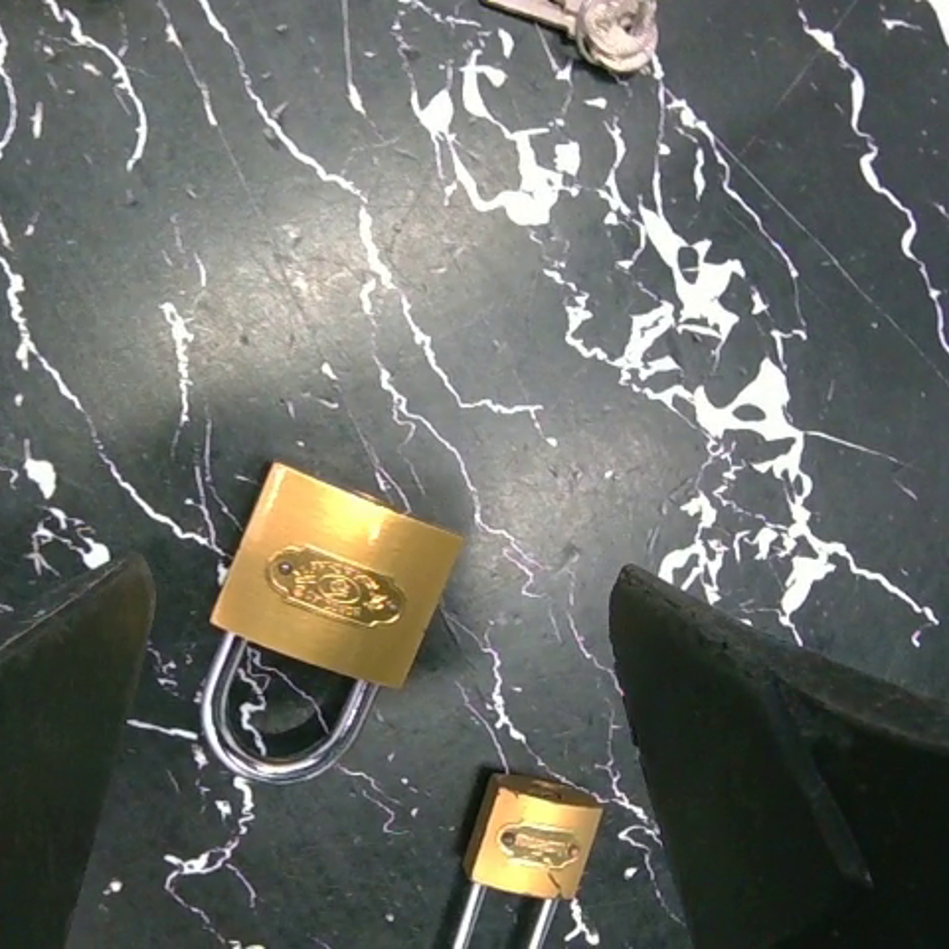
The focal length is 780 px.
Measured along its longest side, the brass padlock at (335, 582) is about 70 millimeters.
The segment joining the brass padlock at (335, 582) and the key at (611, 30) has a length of 146 millimeters.
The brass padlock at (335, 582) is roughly 46 millimeters across.
